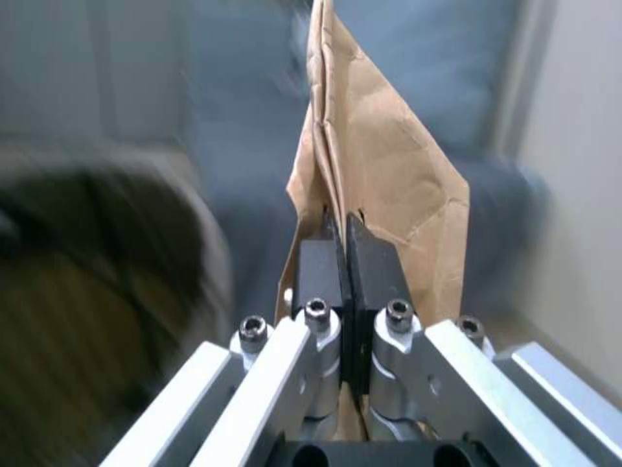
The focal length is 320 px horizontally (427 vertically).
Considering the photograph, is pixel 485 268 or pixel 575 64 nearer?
pixel 575 64

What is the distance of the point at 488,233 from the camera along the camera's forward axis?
74.9 cm

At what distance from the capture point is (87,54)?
4.703ft

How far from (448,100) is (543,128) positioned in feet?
0.696

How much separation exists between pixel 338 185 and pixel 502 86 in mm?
842

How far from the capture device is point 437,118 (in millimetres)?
793

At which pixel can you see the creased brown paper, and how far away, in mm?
(382, 155), 167 mm

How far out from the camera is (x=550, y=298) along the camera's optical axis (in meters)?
0.731

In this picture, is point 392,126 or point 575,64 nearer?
point 392,126

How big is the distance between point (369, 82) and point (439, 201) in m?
0.059

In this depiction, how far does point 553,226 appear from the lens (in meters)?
0.710

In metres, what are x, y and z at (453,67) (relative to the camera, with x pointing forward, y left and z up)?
(0.766, -0.345, 0.308)

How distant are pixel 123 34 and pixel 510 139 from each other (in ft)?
5.306

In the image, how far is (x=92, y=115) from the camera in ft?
4.865

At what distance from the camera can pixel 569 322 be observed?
700mm

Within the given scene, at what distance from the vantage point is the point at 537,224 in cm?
74.4

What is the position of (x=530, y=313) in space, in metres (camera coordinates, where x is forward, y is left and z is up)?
(0.774, -0.540, -0.144)
